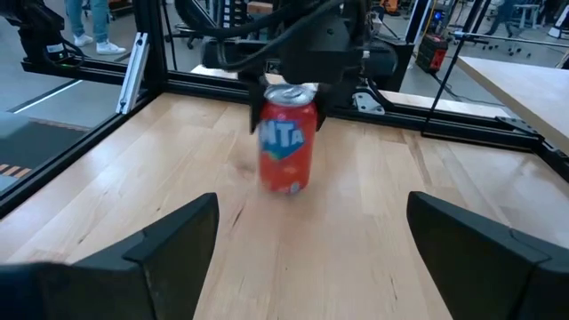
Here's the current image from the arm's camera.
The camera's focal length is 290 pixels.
What is the depth value of the point at (377,195) (centimeters)? Leave out the unit. -> 37.6
Let me know the depth of the point at (362,258). Give it in centimeters. Leave out the unit. -> 29.2
Which object lies further away from the lens, the point at (541,28) or the point at (411,116)? -> point at (541,28)
